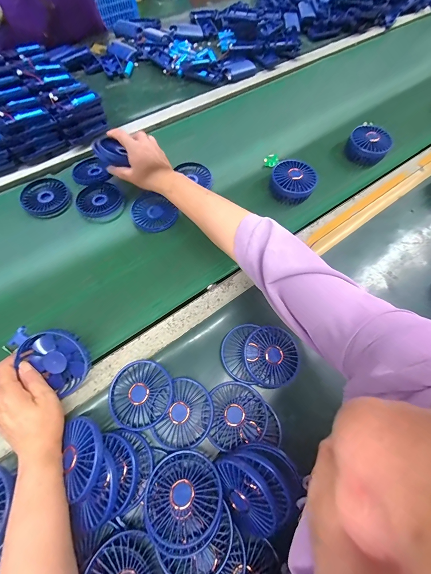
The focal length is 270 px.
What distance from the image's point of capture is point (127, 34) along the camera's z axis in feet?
2.55

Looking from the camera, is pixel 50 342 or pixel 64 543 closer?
pixel 64 543

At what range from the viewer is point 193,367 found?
0.41 meters

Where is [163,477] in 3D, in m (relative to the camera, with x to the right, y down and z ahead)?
(-0.063, 0.228, 0.327)

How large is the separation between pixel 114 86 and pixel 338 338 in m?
0.77

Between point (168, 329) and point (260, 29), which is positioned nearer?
point (168, 329)

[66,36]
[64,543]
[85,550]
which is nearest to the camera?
[64,543]

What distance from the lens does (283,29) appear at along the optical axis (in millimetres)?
768

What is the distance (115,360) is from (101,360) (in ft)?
0.07

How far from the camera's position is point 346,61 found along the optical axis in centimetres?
81.1

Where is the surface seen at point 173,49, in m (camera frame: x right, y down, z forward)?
(-0.113, -0.635, 0.730)

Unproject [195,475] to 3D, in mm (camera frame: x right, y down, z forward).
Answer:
(-24, 230, 333)

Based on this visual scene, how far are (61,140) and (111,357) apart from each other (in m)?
0.46

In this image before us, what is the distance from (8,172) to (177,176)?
0.37m

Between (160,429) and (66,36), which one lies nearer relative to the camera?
(160,429)

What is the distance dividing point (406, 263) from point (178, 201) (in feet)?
1.41

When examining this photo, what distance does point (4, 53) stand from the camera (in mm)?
650

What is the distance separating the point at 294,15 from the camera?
80.2cm

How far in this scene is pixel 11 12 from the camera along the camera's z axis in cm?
62.2

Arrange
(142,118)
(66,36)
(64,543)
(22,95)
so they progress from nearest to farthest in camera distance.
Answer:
(64,543) → (22,95) → (142,118) → (66,36)

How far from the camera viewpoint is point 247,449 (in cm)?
33.1

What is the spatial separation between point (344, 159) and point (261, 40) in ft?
1.40

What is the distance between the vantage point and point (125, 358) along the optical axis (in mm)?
404
